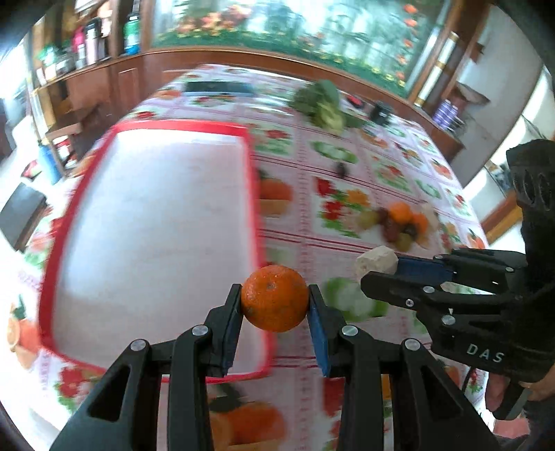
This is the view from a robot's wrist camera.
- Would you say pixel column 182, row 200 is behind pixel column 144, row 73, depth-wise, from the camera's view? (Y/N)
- N
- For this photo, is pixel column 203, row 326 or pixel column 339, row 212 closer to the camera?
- pixel column 203, row 326
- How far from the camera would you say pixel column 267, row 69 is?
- 96.2 centimetres
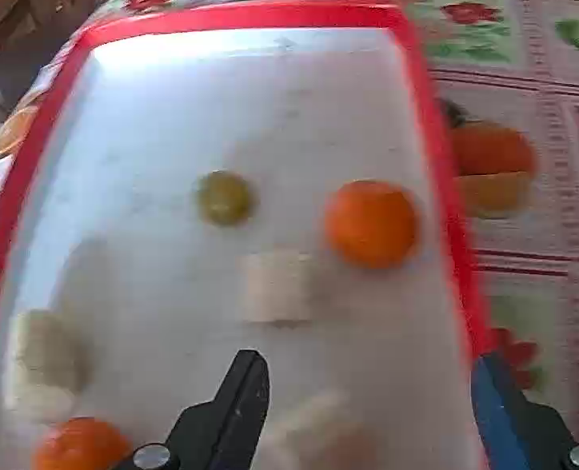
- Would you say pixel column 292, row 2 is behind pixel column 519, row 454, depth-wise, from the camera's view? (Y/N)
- Y
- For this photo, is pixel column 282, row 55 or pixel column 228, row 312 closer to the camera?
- pixel column 228, row 312
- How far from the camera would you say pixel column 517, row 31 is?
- 28.0 centimetres
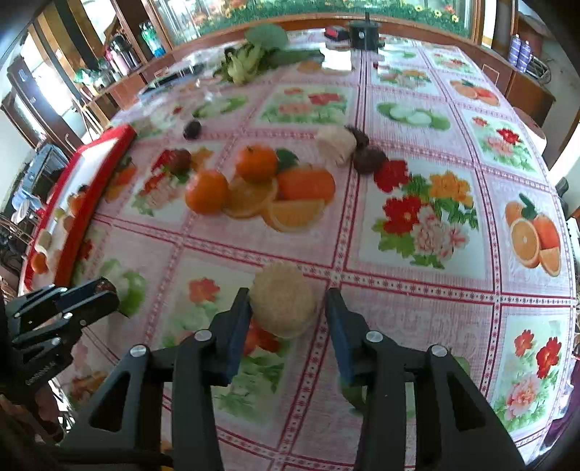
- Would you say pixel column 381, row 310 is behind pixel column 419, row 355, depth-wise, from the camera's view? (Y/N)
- Y
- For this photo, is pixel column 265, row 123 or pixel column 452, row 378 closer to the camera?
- pixel column 452, row 378
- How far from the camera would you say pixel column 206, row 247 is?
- 15.9 centimetres
